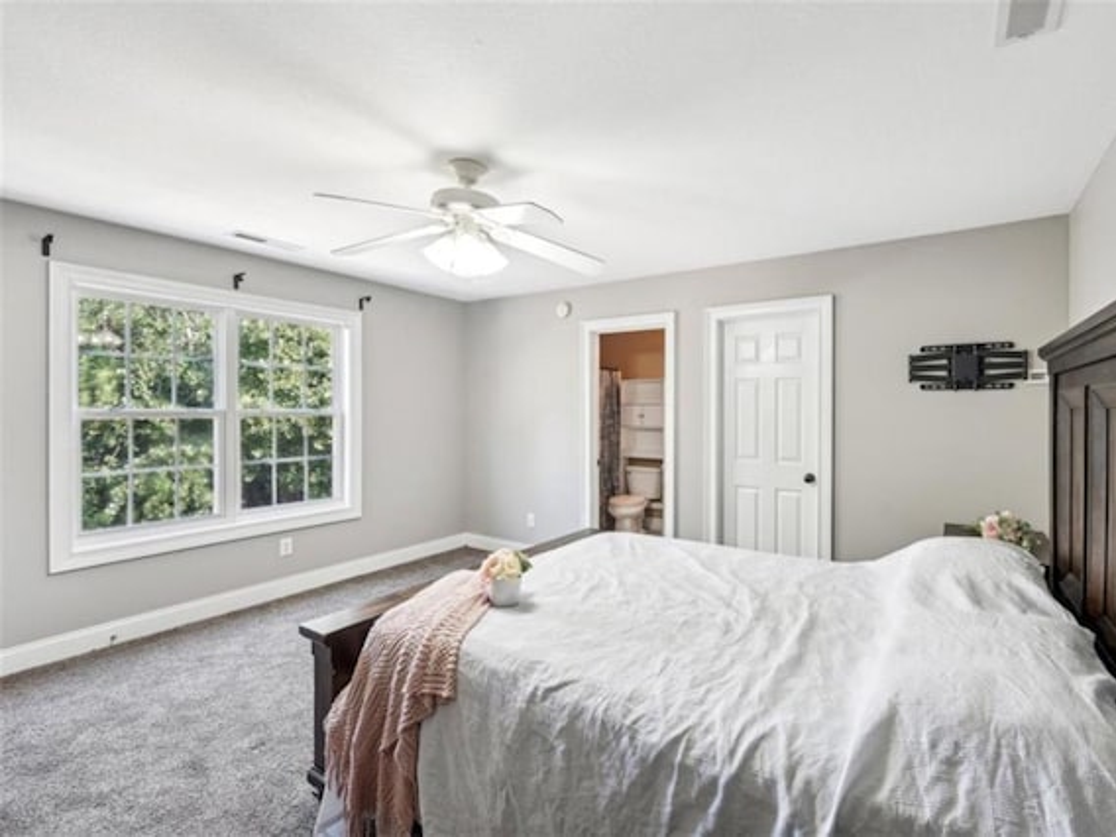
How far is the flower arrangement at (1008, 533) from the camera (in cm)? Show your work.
Opposite edges: (979, 520), (1041, 540)
Physical size ≈ 30.1 cm
Size in the image = sqrt((1041 - 979)^2 + (540 - 520)^2) = 65 px
Focal length ≈ 560 px
Distance from the camera = focal length * physical size / size in the image = 560 * 30.1 / 65 = 259.3 cm
